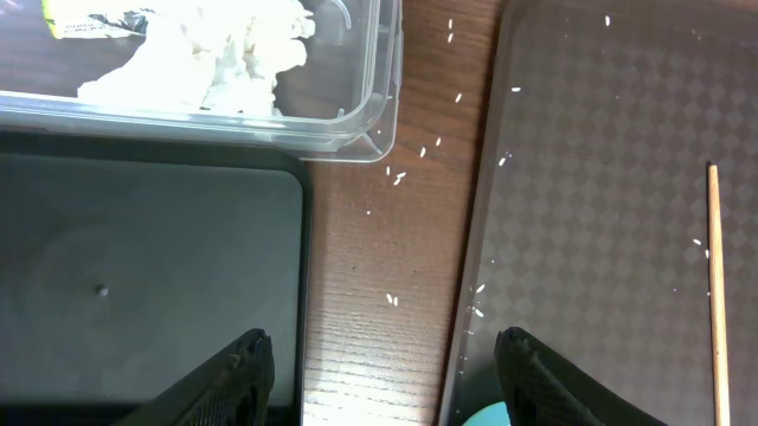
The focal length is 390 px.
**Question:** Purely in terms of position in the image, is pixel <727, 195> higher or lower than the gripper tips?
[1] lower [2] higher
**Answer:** [2] higher

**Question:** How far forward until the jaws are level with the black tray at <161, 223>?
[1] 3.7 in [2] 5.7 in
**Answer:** [2] 5.7 in

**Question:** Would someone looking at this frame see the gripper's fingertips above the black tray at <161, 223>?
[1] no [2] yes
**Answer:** [1] no

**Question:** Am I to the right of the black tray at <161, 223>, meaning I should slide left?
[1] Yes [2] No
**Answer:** [1] Yes

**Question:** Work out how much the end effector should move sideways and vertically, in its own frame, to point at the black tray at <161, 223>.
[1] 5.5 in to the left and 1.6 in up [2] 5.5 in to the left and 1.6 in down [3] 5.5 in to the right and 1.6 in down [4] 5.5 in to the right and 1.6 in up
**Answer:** [2] 5.5 in to the left and 1.6 in down

